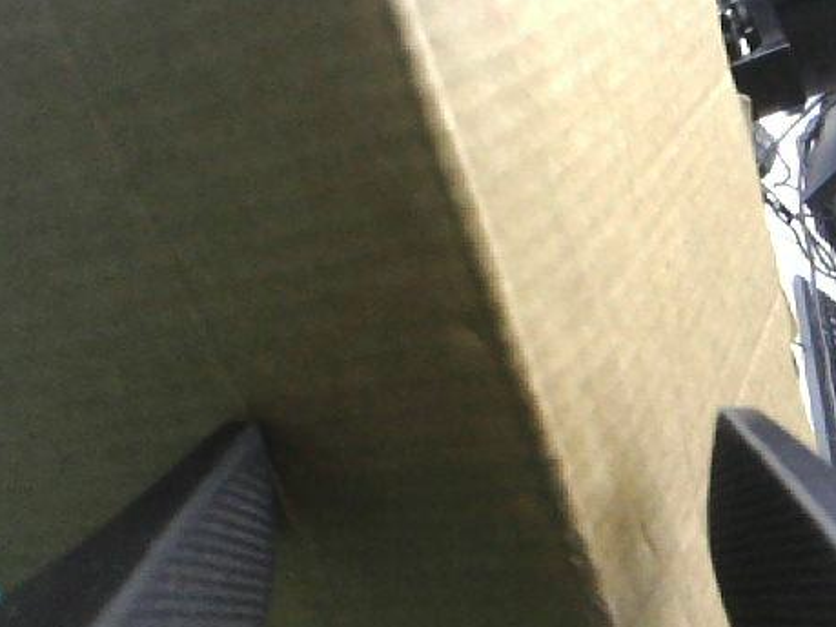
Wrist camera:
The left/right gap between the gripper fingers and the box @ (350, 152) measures 1.6 cm left.
